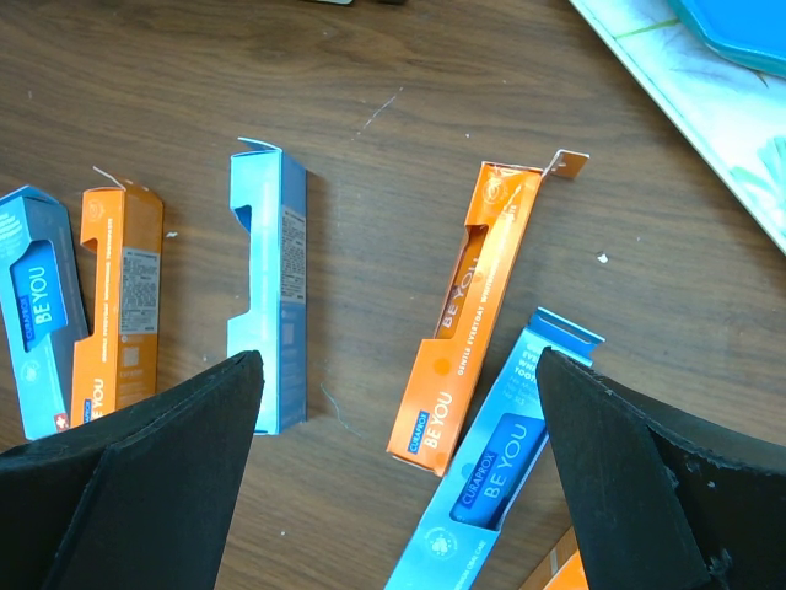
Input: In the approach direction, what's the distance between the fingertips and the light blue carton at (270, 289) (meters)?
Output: Close to 0.094 meters.
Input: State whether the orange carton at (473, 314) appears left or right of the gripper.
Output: Hmm, right.
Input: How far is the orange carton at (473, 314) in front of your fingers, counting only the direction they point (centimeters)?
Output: Roughly 6.7 centimeters ahead of the tips.
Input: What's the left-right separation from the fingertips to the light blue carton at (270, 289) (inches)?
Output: About 2.8 inches to the left.
